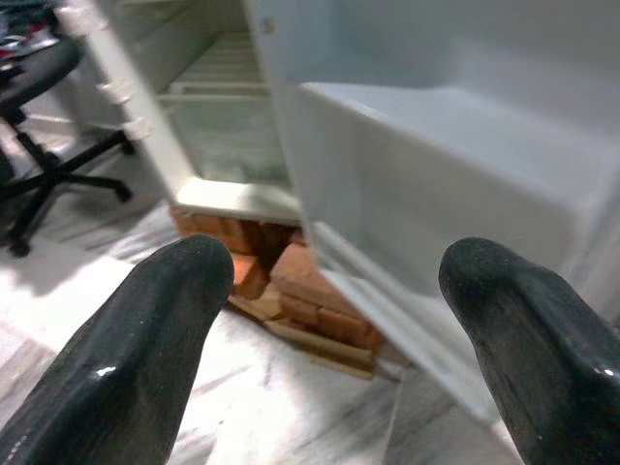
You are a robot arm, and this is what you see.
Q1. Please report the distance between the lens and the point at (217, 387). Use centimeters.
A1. 86.1 centimeters.

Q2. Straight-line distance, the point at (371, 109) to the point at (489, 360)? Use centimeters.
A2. 31.2 centimeters.

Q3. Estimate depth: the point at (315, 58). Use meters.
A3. 0.410 meters.

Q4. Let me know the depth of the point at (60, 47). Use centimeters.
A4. 112.8 centimeters.

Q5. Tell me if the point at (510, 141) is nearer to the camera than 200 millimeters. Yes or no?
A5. No.

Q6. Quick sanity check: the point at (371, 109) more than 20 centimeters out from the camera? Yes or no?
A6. Yes.

